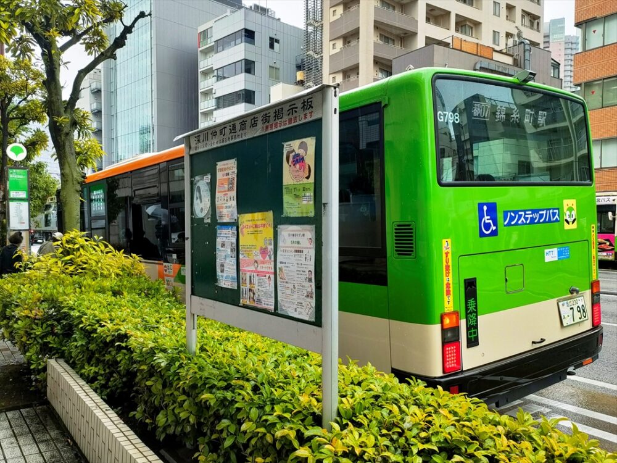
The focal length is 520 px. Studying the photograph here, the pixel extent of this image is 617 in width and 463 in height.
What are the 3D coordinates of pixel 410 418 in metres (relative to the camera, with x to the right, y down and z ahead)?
(0.45, 0.83, 2.30)

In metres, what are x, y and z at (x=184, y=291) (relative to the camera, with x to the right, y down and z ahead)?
(-1.85, 0.89, 7.70)

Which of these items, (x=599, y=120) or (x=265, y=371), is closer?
(x=265, y=371)

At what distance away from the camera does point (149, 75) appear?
54250 mm

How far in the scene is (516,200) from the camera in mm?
4367

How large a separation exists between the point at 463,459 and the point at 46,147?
20.1m

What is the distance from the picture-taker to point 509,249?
4285 millimetres

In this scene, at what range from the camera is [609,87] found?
86.7 ft

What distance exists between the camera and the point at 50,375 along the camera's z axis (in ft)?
15.4

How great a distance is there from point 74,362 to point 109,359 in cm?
72

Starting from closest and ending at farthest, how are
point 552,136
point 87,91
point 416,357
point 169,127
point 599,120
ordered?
point 416,357
point 552,136
point 599,120
point 169,127
point 87,91

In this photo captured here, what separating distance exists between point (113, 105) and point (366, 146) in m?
61.9

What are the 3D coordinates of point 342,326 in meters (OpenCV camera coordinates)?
(0.30, 0.84, 4.61)

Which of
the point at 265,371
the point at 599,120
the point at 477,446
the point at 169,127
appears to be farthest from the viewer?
the point at 169,127

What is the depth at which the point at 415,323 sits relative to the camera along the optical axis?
151 inches

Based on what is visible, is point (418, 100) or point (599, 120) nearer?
point (418, 100)

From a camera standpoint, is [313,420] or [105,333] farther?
[105,333]

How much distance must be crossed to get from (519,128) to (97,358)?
13.8ft

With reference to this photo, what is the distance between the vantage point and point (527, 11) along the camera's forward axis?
44.0 metres

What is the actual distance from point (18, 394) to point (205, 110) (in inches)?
1961

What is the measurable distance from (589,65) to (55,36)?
2722 centimetres

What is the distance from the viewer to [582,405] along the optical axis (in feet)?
17.1

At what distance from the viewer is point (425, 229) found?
379 centimetres
